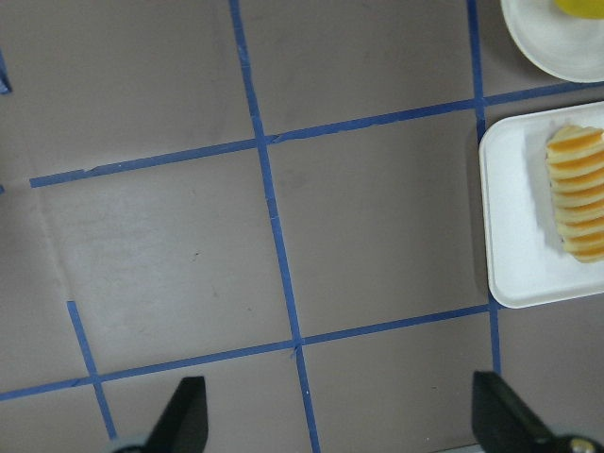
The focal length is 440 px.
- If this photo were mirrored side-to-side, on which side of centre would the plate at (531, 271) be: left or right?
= left
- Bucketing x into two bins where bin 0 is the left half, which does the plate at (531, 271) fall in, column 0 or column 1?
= column 1
